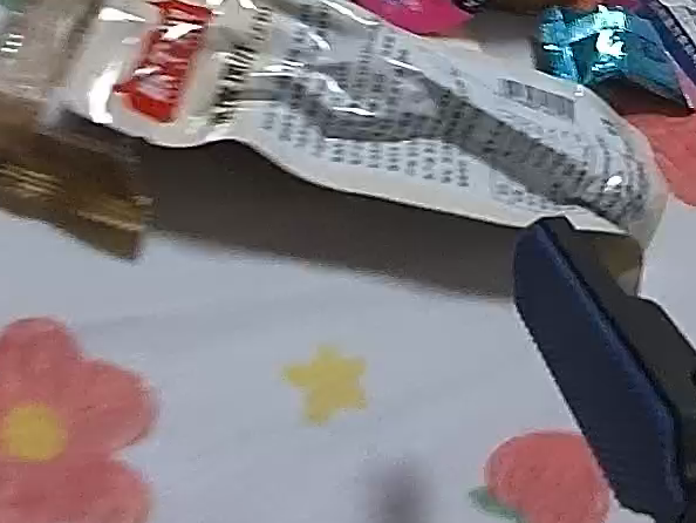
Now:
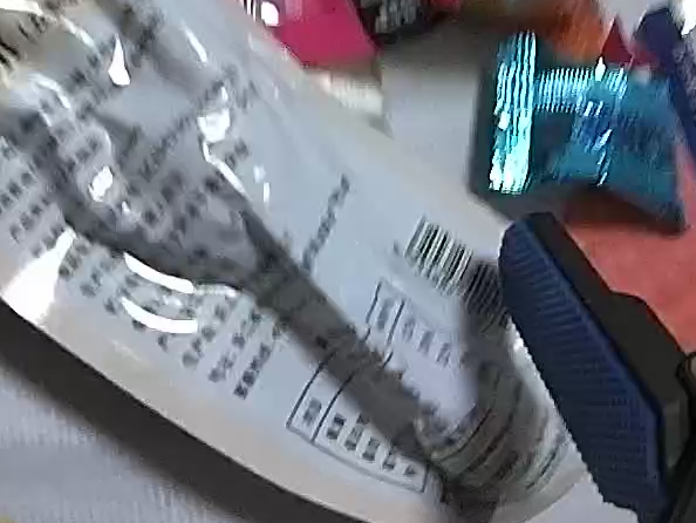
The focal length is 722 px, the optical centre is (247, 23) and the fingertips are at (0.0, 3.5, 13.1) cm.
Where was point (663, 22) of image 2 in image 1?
out of view
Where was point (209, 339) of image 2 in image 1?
[431, 163]
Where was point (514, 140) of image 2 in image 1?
[564, 59]
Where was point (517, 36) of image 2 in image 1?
[547, 9]
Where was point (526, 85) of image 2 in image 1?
[561, 30]
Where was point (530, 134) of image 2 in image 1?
[571, 56]
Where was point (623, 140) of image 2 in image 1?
[632, 46]
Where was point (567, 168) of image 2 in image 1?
[601, 67]
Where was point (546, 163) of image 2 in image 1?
[587, 68]
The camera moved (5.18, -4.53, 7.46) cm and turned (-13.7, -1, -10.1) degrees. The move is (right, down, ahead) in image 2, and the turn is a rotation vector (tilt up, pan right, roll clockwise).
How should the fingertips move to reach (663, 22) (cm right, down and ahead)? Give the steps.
In image 1: out of view, so can't triangulate
Estimated depth ≈ 17.4 cm
Right of the camera ≈ 11.4 cm
Down from the camera ≈ 0.0 cm
From the fingertips = (right, down, depth) - fingertips = (11.4, 0.0, 17.4) - (0.0, 3.5, 13.1) = (11.4, -3.5, 4.3) cm
Between the fingers? no
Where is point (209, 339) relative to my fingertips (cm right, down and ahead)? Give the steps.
In image 1: (431, 163)
Lens distortion: noticeable, but triangulation still works here
With the camera's turn undone = (431, 163) rotated by (13.7, 1, 10.1) degrees = (428, 20)
Parallax in y = 20 - 339 = -319 px
Pixels from centre = 20 - 23 = -3 px
Depth = (focal length × move down - pixels from centre × move ahead) / parallax = (722 × (-4.53) - (-3) × 7.46) / (-319) = (-3270.66 - (-22.38)) / (-319) = -3248.28 / (-319) = 10.2 cm
Right of the camera ≈ -0.6 cm
Down from the camera ≈ 4.8 cm
From the fingertips = (right, down, depth) - fingertips = (-0.6, 4.8, 10.2) - (0.0, 3.5, 13.1) = (-0.6, 1.3, -2.9) cm
Between the fingers? maybe
